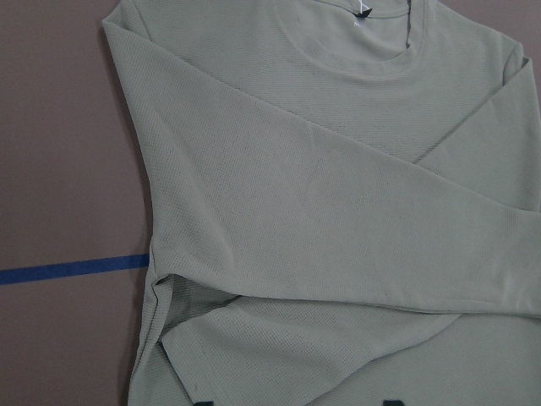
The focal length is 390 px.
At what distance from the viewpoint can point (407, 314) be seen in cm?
37.8

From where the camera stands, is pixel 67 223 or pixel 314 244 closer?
pixel 67 223

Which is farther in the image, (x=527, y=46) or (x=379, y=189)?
(x=527, y=46)

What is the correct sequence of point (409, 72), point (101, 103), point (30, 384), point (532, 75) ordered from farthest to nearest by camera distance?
point (532, 75)
point (409, 72)
point (101, 103)
point (30, 384)

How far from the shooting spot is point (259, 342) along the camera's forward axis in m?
0.320

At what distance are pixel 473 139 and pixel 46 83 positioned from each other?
0.437 meters

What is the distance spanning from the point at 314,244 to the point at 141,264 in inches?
5.85

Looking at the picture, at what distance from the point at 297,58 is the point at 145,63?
14.5 cm

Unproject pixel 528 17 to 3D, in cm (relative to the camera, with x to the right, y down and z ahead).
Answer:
(35.9, -26.2, 54.3)

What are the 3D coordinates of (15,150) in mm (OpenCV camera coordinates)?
(-186, -40, 285)

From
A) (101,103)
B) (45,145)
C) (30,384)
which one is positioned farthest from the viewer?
(101,103)

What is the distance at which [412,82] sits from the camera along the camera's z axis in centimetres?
43.8

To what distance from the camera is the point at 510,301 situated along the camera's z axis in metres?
0.427

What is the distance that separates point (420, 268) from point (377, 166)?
0.364 ft

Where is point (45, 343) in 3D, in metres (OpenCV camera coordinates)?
(-0.155, 0.095, 0.270)

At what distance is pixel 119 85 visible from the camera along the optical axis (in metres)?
0.321

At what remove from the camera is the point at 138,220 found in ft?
1.008

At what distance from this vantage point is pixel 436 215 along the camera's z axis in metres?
0.414

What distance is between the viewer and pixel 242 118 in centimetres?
35.5

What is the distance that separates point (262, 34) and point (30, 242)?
271mm

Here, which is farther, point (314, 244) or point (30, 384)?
point (314, 244)

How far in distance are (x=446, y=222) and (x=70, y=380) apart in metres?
0.371

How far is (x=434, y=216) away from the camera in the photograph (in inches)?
16.25
